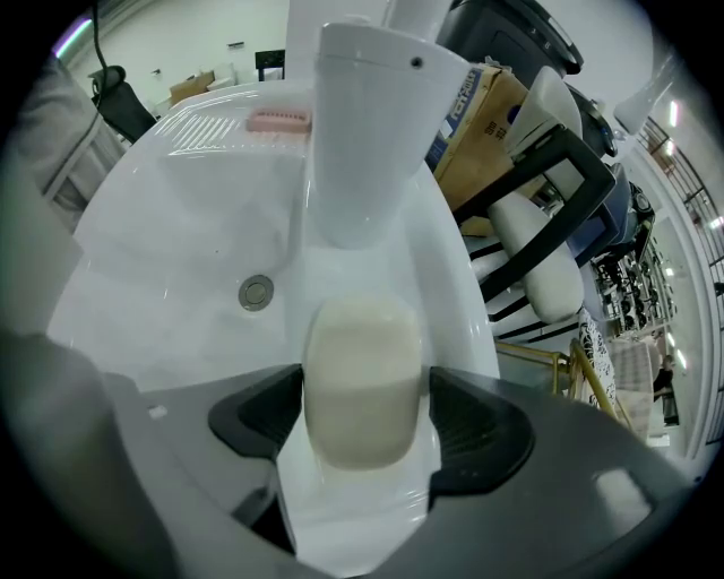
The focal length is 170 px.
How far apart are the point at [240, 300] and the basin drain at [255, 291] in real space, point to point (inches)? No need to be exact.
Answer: Around 1 inch
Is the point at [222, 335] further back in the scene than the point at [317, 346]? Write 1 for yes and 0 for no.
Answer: 1
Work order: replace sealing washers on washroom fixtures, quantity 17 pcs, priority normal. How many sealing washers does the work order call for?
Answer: 17 pcs
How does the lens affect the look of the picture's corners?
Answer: They're black, from a round fisheye view.
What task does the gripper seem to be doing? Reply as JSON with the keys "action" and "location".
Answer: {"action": "picking up or placing a pale, rounded block", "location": "white sink"}
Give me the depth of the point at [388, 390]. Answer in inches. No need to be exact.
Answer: Around 3 inches
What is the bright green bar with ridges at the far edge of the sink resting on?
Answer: The bar is pink, not green; it's on the sink's ridged ledge.
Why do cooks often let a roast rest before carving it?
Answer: Resting helps the meat hold on to its juices when it is cut.
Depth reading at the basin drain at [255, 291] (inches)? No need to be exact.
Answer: Around 9 inches
